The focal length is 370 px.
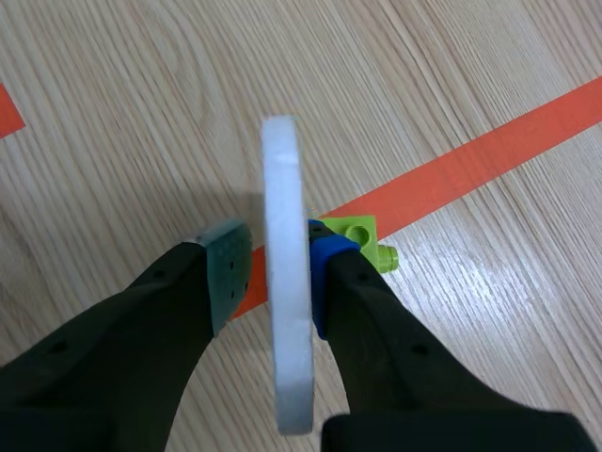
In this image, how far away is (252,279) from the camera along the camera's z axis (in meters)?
0.156

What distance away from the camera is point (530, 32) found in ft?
0.645

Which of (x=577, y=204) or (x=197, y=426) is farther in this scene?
(x=577, y=204)

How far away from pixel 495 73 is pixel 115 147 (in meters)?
0.188

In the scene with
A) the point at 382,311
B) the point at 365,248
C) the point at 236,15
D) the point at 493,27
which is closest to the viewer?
the point at 382,311

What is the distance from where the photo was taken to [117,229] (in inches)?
5.88

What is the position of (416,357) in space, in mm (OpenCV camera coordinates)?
(19, 23, 62)

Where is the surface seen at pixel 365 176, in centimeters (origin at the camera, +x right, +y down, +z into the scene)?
(2.7, -2.2, 17.0)

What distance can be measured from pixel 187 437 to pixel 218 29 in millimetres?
175

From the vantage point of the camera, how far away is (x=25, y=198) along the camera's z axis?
0.477 ft

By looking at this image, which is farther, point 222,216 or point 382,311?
point 222,216

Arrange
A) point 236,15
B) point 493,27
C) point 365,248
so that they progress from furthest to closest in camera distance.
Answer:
point 493,27 → point 236,15 → point 365,248

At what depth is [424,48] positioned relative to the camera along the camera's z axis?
0.184 meters

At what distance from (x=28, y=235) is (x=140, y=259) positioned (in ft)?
0.144

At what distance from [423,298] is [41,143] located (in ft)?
0.577

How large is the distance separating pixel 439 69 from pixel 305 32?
70mm

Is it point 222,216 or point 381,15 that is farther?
point 381,15

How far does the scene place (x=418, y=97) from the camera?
7.08 inches

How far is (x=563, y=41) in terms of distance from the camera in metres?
0.199

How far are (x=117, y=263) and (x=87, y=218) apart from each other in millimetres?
22

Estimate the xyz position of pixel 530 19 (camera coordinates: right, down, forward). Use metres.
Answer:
(0.121, -0.111, 0.198)

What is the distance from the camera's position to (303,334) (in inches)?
2.79

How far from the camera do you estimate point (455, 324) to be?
167 millimetres
